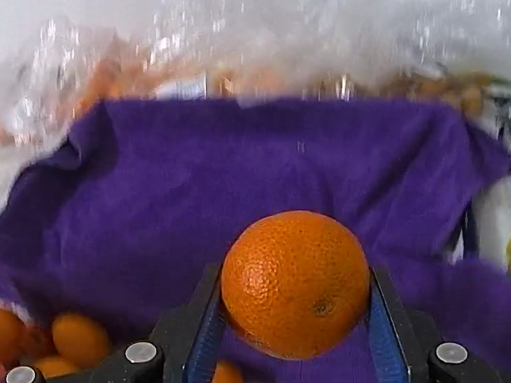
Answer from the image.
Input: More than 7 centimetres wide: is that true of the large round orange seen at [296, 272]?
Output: no
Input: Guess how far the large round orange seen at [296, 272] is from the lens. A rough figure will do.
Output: ~10 centimetres
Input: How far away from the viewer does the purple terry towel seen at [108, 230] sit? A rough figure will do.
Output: ~28 centimetres
